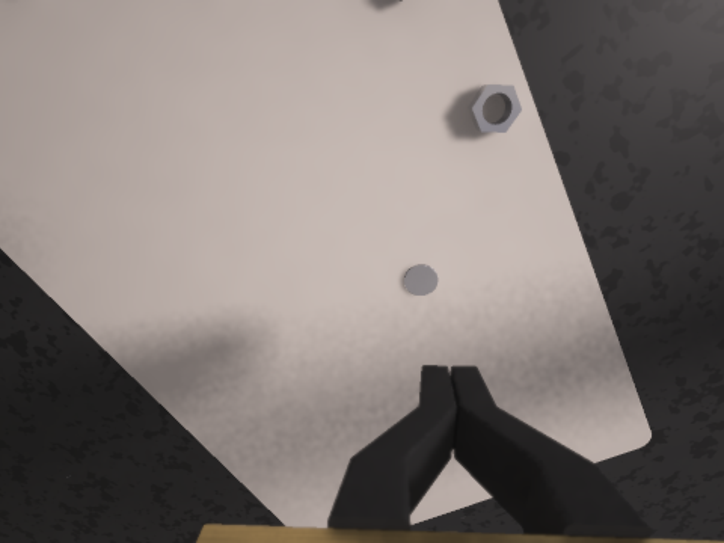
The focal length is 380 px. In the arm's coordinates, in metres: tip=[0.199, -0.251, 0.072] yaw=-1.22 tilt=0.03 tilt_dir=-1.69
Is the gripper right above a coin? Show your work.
Coin: at (421, 279)
Where the gripper would land: (420, 275)
Gap right in the image ≈ 0.001 m
Gap up in the image ≈ -0.003 m
Image right, in the arm's axes = (cos(yaw), sin(yaw)) = (cos(-1.22), sin(-1.22)) = (0.344, -0.939)
Image up, in the arm's axes = (-sin(yaw), cos(yaw)) = (0.939, 0.344)
Move = gap right × image right + gap up × image up = 0.001 × (0.344, -0.939) + (-0.003) × (0.939, 0.344) = (-0.002, -0.002) m
Target = tip + move = (0.199, -0.251) + (-0.002, -0.002) = (0.197, -0.253) m
Distance to move = √((-0.002)² + (-0.002)²) = 0.003 m
Lined up (within 0.02 m)? 0.003 < 0.02, so yes
